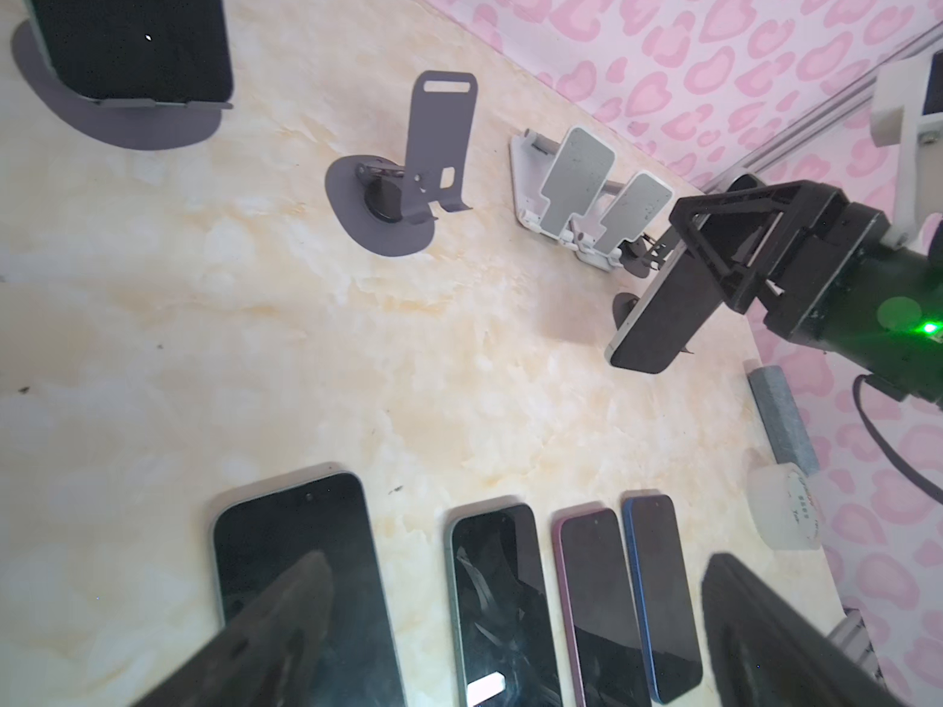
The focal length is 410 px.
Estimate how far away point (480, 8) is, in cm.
48.9
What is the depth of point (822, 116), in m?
0.691
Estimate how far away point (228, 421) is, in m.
0.211
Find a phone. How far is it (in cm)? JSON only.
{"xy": [673, 660], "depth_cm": 33.8}
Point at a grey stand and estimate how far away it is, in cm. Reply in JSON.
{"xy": [380, 193], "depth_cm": 31.1}
